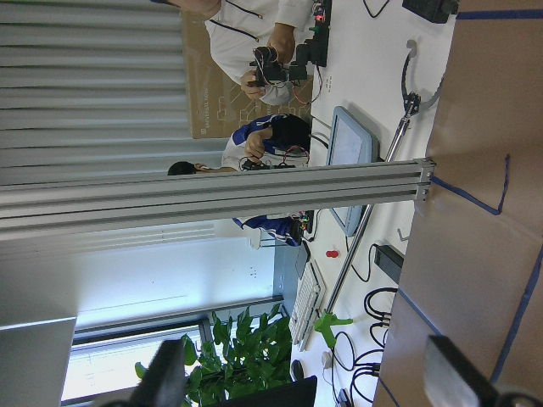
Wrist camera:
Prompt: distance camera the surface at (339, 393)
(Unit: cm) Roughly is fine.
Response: The surface at (339, 393) sits 124 cm from the camera.

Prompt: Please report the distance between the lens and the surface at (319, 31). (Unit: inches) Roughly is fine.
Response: From the lens, the surface at (319, 31) is about 44 in away.

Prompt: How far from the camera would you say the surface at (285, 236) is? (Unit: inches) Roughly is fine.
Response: Relative to the camera, the surface at (285, 236) sits at a depth of 71 in.

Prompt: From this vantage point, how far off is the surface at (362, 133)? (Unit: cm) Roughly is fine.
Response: The z-distance from the camera to the surface at (362, 133) is 92 cm.

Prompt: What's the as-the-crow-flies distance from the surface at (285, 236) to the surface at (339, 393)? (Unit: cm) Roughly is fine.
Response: The Euclidean distance from the surface at (285, 236) to the surface at (339, 393) measures 73 cm.

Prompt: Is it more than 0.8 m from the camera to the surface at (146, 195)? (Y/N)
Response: N

